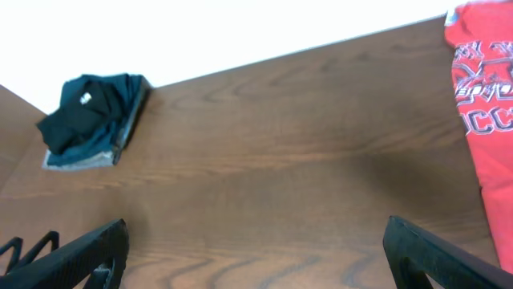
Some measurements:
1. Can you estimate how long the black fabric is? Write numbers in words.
twenty-four centimetres
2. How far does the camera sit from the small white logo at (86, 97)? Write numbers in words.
seventy-two centimetres
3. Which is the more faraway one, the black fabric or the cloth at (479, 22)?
the black fabric
